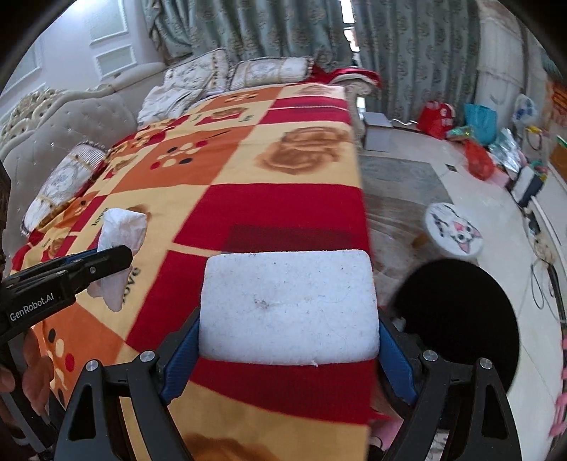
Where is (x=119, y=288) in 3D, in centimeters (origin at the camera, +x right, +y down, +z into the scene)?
(-13.0, 2.9, 13.5)

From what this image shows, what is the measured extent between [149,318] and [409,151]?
164.6 centimetres

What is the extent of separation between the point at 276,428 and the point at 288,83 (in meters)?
1.656

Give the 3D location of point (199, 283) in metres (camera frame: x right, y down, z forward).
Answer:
(-0.090, 0.033, 0.217)

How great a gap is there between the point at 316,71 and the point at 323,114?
122.9cm

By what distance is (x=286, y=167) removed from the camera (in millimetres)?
329

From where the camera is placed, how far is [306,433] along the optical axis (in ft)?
0.407

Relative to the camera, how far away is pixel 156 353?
71 mm

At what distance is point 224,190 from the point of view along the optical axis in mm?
314

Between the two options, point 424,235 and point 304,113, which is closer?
point 304,113

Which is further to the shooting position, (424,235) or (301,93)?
(424,235)

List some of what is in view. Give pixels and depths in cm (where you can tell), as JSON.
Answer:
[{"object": "tissue", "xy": [120, 231], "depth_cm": 13.9}, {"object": "padded headboard", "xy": [71, 117]}, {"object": "flat white foam block", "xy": [287, 304], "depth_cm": 9.8}, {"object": "round black bin", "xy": [457, 319]}, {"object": "cat-face stool", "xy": [455, 231], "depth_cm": 59.7}]

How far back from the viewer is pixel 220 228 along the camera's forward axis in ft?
0.863

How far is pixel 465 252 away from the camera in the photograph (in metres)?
0.546

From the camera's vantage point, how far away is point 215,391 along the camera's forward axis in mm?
151

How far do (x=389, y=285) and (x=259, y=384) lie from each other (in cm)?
67.1

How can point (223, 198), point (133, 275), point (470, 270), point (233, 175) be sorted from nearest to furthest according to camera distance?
point (470, 270), point (133, 275), point (223, 198), point (233, 175)

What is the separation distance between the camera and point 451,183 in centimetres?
100.2
